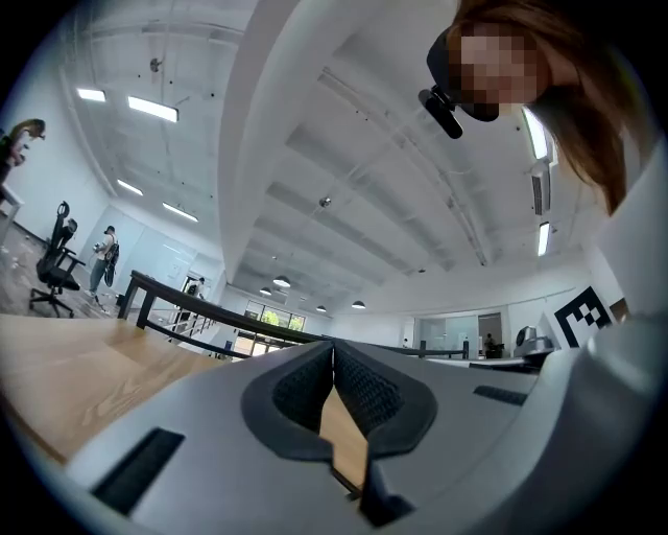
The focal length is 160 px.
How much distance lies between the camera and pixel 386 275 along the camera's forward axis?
19.484 feet

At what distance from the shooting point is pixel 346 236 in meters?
4.268

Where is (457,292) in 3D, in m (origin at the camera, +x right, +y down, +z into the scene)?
(4.259, 0.929, 4.560)

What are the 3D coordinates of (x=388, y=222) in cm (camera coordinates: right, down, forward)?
(138.9, -107.8, 376.3)

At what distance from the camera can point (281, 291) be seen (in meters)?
6.943

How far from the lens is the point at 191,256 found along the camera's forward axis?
4322mm

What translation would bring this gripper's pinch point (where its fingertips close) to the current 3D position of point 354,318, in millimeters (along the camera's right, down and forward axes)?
(887, 2214, 6383)

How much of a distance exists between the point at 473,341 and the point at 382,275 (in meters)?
4.221

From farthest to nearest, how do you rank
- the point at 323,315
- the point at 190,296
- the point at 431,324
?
the point at 323,315
the point at 431,324
the point at 190,296

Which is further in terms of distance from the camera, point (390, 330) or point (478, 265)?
point (390, 330)

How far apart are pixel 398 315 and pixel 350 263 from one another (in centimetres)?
270.3

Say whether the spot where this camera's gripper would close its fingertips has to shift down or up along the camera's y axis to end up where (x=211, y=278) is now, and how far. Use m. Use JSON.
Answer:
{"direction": "down", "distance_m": 0.405}

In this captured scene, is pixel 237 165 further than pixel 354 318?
No

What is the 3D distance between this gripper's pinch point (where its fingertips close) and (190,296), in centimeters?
109.3

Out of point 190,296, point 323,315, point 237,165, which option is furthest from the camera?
point 323,315

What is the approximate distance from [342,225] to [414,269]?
10.770ft

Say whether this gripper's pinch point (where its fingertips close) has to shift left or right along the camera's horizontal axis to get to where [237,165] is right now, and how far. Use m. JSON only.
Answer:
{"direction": "left", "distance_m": 0.915}

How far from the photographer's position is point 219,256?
4.811 meters

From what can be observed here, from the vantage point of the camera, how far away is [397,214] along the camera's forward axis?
347.3 centimetres

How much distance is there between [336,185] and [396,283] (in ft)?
14.757

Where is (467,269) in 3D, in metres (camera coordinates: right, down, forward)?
(4.682, 0.143, 4.566)

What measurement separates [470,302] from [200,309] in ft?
20.994

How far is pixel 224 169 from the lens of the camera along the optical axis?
4.014ft

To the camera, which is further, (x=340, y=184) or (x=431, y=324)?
(x=431, y=324)

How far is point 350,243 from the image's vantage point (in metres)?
4.687

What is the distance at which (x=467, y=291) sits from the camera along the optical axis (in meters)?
4.356

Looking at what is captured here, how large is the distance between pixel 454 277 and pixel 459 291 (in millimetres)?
518
